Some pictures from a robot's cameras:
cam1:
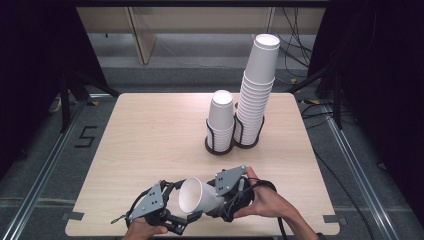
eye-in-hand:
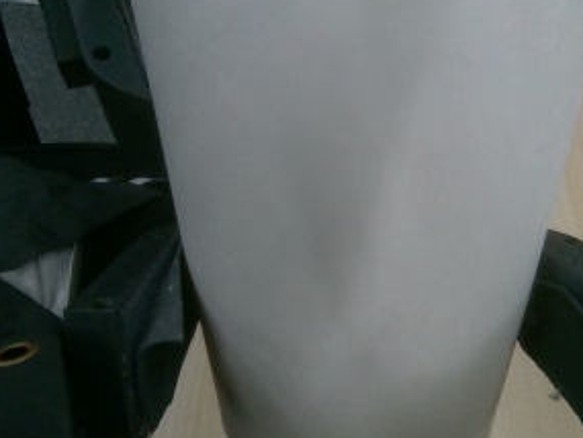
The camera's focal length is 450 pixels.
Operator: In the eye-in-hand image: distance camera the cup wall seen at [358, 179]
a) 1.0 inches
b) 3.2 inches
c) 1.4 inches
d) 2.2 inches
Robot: d)
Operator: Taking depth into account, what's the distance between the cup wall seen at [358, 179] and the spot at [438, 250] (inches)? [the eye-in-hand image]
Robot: 0.6 inches.
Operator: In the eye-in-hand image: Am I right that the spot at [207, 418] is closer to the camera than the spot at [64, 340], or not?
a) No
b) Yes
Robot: a)
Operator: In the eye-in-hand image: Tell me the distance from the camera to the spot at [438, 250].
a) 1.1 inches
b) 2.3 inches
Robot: b)
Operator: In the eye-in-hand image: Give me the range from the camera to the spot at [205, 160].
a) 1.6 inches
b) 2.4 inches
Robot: b)
